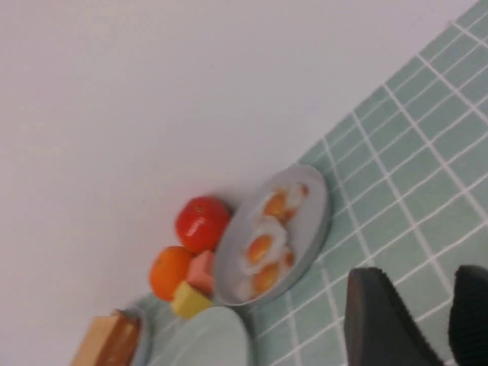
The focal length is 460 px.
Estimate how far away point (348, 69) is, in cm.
55.3
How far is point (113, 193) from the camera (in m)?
0.652
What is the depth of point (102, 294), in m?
0.773
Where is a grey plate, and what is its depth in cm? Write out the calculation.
Pixel: (307, 225)
Edges: (220, 302), (322, 177)
Span in pixels = sqrt((322 - 220)**2 + (302 - 177)**2) = 161 px
Actual span ~ 18.5 cm
Depth = focal length * actual span / span in pixels = 460 * 18.5 / 161 = 52.9 cm
